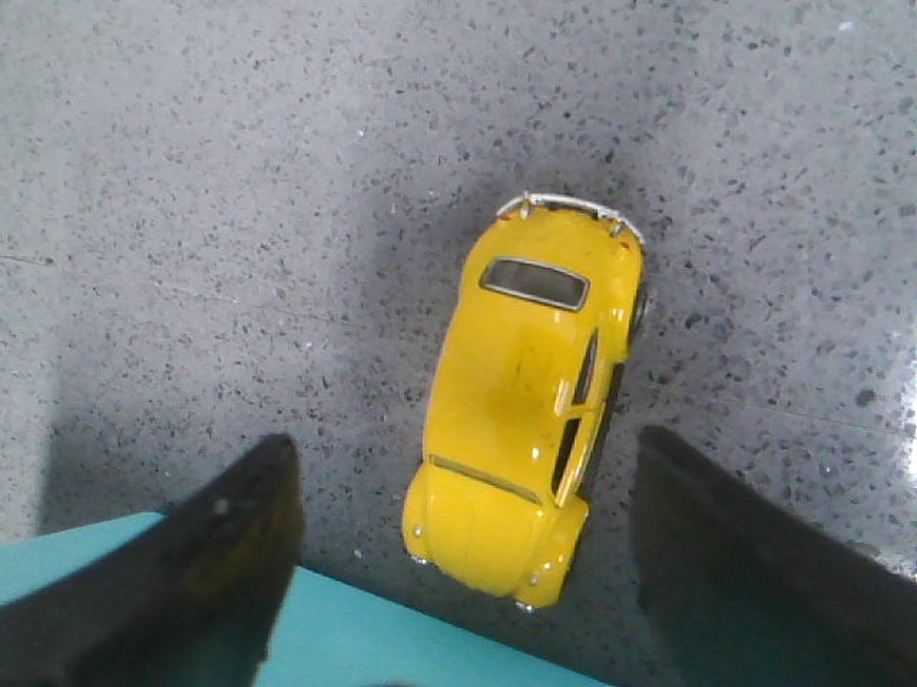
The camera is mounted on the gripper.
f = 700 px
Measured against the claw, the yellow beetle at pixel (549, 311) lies right.
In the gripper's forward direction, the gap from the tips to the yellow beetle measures 5.6 centimetres.
